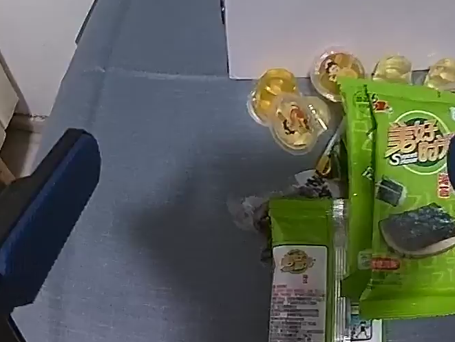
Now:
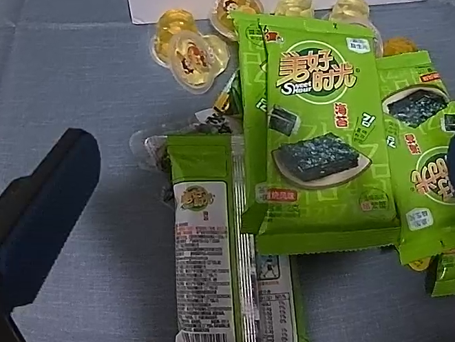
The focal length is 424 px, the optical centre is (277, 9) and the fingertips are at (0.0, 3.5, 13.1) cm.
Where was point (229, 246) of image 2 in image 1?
[325, 308]
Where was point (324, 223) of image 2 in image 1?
[422, 289]
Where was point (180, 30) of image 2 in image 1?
[281, 90]
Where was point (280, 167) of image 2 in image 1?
[386, 237]
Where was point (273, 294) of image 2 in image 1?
out of view
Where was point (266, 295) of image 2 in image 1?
out of view
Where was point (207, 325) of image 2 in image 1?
out of view
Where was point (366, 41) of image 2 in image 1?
out of view
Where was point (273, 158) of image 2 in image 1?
[380, 228]
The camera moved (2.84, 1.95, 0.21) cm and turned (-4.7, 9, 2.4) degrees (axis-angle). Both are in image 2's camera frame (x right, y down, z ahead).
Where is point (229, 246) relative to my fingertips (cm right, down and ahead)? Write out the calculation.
Same point in image 1: (325, 308)
Lens distortion: too large to triangulate
Depth by eye ≈ 20.6 cm
Right of the camera ≈ -2.7 cm
Down from the camera ≈ 13.0 cm
Offset = (right, down, depth) - fingertips = (-2.7, 13.0, 20.6) - (0.0, 3.5, 13.1) = (-2.7, 9.5, 7.5) cm
Would the fingertips close on that exact spot? no
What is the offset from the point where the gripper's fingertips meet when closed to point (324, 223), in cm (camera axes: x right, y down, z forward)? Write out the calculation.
Same point in image 1: (422, 289)
Lens distortion: too large to triangulate
Depth by eye ≈ 19.8 cm
Right of the camera ≈ 2.4 cm
Down from the camera ≈ 11.0 cm
Offset = (right, down, depth) - fingertips = (2.4, 11.0, 19.8) - (0.0, 3.5, 13.1) = (2.4, 7.5, 6.7) cm
Would the fingertips close on that exact spot? no
